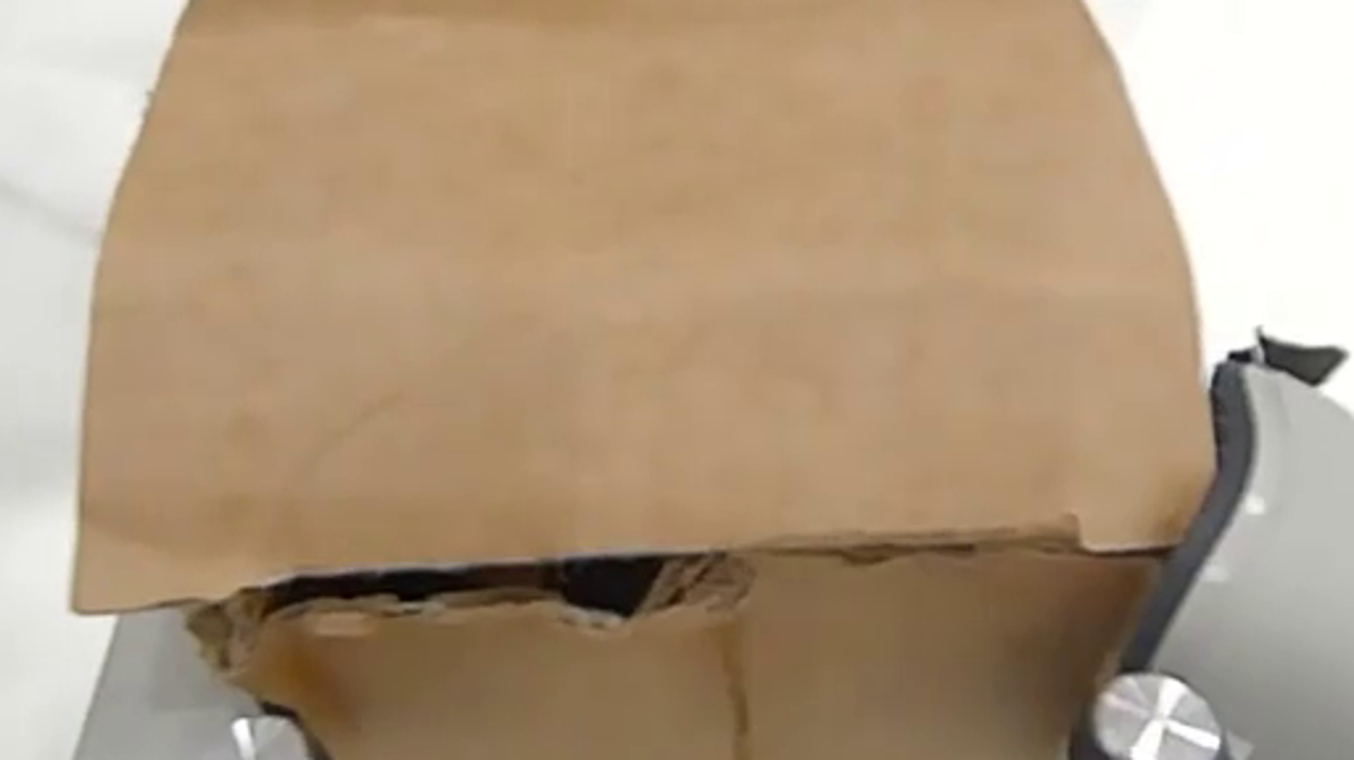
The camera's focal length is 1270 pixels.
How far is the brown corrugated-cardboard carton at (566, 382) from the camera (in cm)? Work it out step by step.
Real size ≈ 8.1 cm
Edge pixels: (85, 410), (1200, 347)
Size in the image = √((1200 − 85)² + (410 − 347)²) = 1117 px
Depth = focal length × real size ÷ size in the image = 1270 × 8.1 ÷ 1117 = 9.2 cm
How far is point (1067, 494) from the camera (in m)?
0.090
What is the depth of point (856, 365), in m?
0.092
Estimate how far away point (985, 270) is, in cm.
9.5
